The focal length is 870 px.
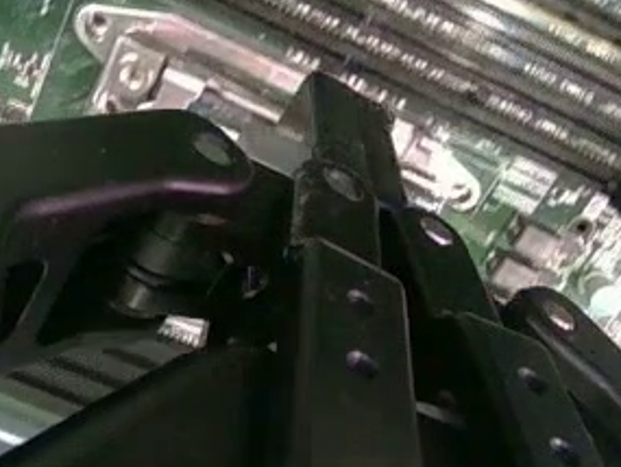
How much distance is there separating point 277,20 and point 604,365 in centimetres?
10.8

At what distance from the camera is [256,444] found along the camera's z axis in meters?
0.08

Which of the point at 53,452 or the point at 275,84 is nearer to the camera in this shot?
the point at 53,452

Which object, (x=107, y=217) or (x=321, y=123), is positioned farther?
(x=321, y=123)

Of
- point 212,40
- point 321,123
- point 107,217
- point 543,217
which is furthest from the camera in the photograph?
point 543,217

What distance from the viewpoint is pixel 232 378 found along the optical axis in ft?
0.29

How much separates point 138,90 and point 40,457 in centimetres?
13.6

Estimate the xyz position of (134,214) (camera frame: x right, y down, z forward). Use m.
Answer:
(-0.021, -0.002, 0.101)

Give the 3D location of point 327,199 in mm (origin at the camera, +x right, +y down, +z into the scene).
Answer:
(2, -5, 118)

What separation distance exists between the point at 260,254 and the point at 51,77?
0.11m

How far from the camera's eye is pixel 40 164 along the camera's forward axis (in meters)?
0.09

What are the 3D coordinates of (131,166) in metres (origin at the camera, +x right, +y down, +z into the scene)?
(-0.021, -0.008, 0.101)

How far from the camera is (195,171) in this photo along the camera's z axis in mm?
106

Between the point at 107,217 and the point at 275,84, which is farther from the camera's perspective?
the point at 275,84

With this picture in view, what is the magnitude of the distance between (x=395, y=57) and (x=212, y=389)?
4.95 inches

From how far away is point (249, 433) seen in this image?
0.08 m

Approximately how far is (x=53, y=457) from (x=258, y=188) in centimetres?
5.7

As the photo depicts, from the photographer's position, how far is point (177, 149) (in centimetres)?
10.9

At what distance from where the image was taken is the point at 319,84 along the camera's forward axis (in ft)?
0.50

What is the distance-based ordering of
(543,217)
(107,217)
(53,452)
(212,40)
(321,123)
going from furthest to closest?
1. (543,217)
2. (212,40)
3. (321,123)
4. (107,217)
5. (53,452)

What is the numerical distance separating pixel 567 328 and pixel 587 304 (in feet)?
0.37

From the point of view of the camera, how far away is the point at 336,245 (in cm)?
10.8

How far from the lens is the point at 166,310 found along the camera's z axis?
0.11 m
